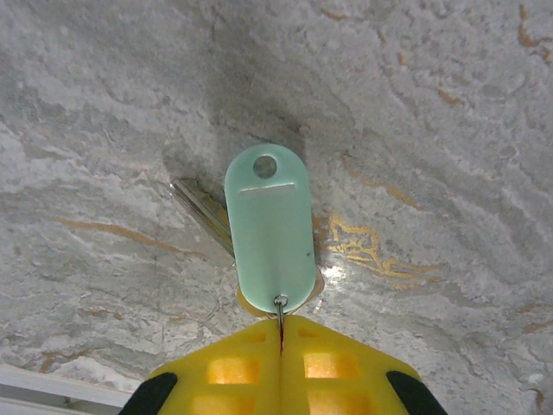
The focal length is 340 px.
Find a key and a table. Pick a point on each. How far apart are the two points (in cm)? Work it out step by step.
Key: pixel (268, 229), depth ≈ 9.1 cm
Table: pixel (432, 104), depth ≈ 8.4 cm
Gap across the image ≈ 5.2 cm
Depth gap = 9.1 − 8.4 = 0.7 cm
Straight-line distance = √(gap across the image² + depth gap²) = √(5.2² + 0.7²) = 5.2 cm
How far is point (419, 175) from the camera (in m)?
0.092
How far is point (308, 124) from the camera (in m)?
0.085
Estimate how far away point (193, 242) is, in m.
0.098
